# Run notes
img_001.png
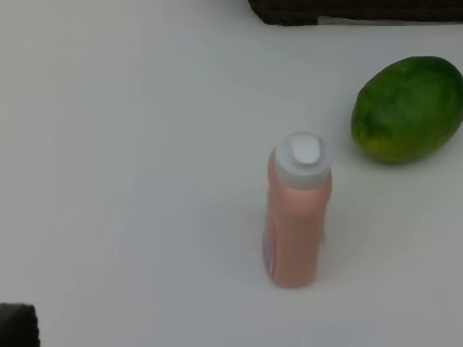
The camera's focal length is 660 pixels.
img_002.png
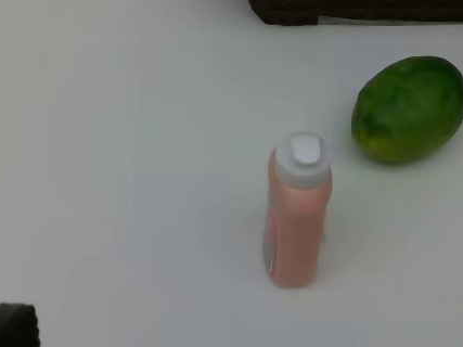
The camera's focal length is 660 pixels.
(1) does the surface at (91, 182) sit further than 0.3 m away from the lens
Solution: yes
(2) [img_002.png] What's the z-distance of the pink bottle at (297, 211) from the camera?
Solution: 0.33 m
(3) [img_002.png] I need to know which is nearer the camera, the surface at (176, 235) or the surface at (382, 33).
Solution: the surface at (176, 235)
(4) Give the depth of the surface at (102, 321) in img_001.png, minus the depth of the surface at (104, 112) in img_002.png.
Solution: -0.10 m
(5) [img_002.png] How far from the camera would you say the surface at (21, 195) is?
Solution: 0.44 m
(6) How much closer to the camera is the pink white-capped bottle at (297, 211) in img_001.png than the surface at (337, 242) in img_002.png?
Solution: 0.09 m
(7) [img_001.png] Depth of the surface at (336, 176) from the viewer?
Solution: 0.45 m
